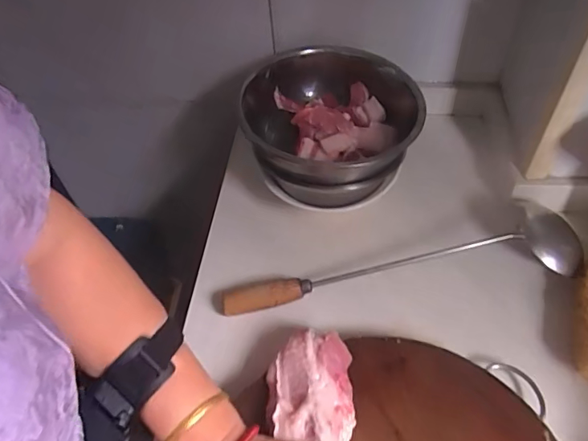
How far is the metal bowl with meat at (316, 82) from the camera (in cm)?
59.7
